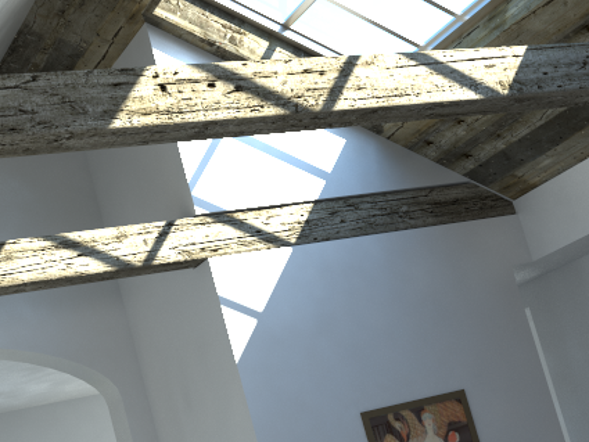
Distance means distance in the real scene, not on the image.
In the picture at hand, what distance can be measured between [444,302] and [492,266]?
0.47 metres

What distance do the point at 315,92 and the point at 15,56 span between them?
3280 mm

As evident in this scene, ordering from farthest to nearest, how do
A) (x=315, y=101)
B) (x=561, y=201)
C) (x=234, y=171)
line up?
(x=561, y=201)
(x=234, y=171)
(x=315, y=101)

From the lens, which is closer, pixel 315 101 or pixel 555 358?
pixel 315 101

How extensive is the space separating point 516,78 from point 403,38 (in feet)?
5.87

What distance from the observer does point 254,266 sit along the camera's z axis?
22.3ft

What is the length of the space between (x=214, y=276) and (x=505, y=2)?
2100 mm

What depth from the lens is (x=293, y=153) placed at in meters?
7.17

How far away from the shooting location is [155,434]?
754cm

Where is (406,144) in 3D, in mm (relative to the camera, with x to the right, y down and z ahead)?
(680, -457, 7538)

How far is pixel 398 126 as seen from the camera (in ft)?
24.2

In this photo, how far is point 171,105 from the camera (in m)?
4.55

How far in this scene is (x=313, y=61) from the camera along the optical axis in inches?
194

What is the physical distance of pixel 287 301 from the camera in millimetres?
6813

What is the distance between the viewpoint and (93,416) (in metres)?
12.8

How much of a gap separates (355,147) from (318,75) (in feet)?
8.20

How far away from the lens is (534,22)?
632cm

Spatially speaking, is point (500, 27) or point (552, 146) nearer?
point (500, 27)

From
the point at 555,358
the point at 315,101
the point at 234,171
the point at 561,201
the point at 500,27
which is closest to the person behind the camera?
the point at 315,101

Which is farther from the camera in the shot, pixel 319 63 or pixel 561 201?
pixel 561 201

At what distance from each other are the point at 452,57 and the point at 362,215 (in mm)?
2111

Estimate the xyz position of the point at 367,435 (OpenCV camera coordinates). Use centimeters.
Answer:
(41, 119, 675)

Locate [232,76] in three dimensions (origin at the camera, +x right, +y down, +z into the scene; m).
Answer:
(-0.24, -0.54, 4.72)
